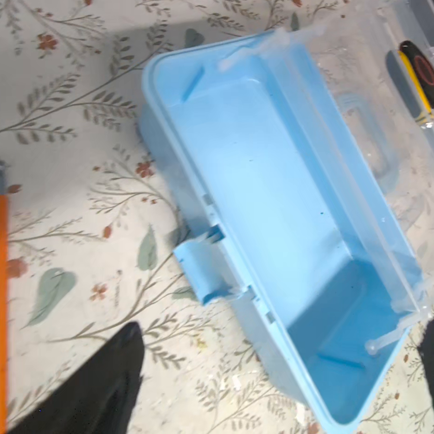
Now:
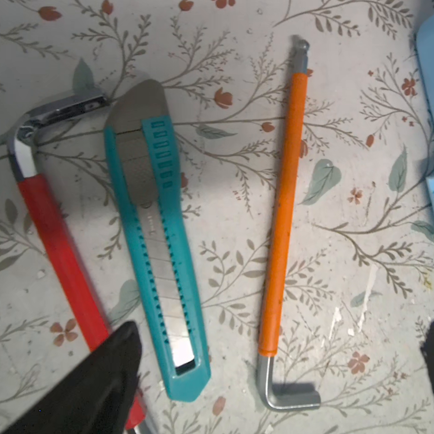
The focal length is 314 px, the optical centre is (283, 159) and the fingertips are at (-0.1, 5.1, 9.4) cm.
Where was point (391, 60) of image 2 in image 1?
[119, 150]
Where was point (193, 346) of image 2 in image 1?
out of view
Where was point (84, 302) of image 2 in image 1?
out of view
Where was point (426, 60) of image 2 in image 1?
[149, 144]
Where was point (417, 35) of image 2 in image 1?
[138, 124]
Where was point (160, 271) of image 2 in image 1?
out of view
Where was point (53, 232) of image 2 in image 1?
out of view
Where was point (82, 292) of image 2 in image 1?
out of view
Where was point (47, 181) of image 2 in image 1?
out of view
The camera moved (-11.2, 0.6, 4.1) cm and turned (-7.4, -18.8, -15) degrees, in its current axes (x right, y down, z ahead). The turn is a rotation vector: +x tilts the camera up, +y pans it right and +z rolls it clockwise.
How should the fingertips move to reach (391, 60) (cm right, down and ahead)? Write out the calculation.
Same point in image 1: (119, 150)
Lens distortion: small
Without the rotation = (119, 150) rotated by (7.4, 18.8, 15) degrees = (244, 86)
Disparity in x = 244 - 391 = -147 px
Pixels from centre = 244 - 283 = -39 px
Depth = (focal length * move right - pixels from centre * move ahead) / disparity = (314 * (-11.2) - (-39) * 4.1) / (-147) = (-3516.8 - (-159.9)) / (-147) = -3356.9 / (-147) = 22.8 cm
Right of the camera ≈ 7.9 cm
Down from the camera ≈ -6.8 cm
From the fingertips = (right, down, depth) - fingertips = (7.9, -6.8, 22.8) - (-0.1, 5.1, 9.4) = (8.0, -11.9, 13.4) cm
Between the fingers? no
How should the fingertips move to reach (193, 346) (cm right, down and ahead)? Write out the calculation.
Same point in image 1: out of view, so can't triangulate
Estimated depth ≈ 16.8 cm
Right of the camera ≈ -4.8 cm
Down from the camera ≈ 9.4 cm
From the fingertips = (right, down, depth) - fingertips = (-4.8, 9.4, 16.8) - (-0.1, 5.1, 9.4) = (-4.7, 4.3, 7.4) cm
Between the fingers? no
